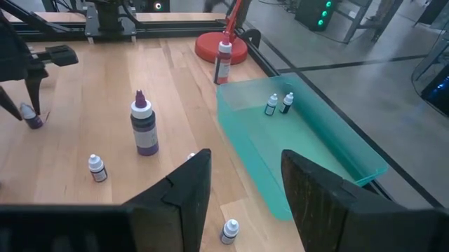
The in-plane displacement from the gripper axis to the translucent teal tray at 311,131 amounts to 16.6 cm right and 11.9 cm down.
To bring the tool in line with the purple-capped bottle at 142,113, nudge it left.
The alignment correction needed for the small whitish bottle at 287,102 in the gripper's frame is 12.2 cm right and 6.6 cm down.
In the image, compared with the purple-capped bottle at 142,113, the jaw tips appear lower.
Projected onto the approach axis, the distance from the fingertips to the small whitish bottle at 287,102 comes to 36.3 cm.
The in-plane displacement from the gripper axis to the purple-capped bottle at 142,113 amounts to 12.1 cm left and 3.8 cm down.
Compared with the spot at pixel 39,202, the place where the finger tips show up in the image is higher.
